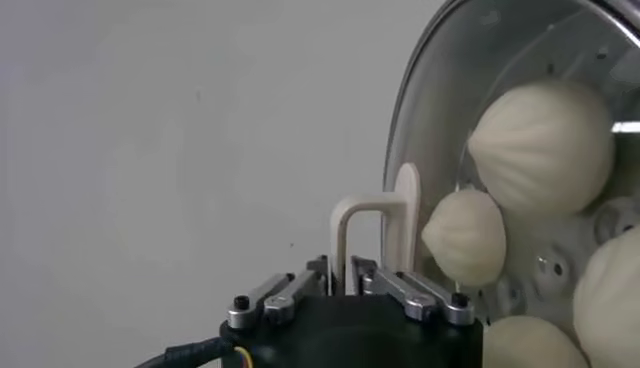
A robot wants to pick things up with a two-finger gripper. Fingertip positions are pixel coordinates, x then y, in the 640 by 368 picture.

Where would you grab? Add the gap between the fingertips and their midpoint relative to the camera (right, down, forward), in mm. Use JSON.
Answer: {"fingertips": [[523, 224], [559, 64]], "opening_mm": 89, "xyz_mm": [119, -20, 179]}

